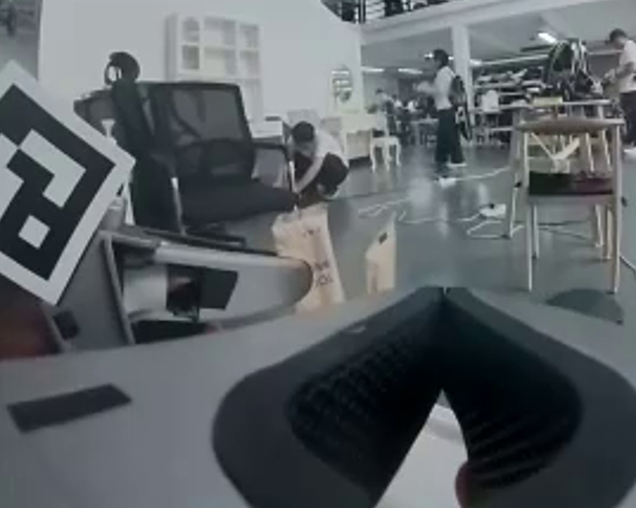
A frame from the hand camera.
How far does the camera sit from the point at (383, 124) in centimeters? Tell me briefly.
501 centimetres or so.
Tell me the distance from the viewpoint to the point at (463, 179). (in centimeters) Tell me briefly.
I'd say 343 centimetres.
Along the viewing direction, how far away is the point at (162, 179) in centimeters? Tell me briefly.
Roughly 148 centimetres from the viewpoint.
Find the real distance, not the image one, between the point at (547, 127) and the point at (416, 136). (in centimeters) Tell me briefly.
I'd say 500 centimetres.
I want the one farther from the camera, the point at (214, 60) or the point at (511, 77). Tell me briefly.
The point at (511, 77) is deeper.
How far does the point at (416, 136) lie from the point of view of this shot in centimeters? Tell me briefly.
567 centimetres, roughly.
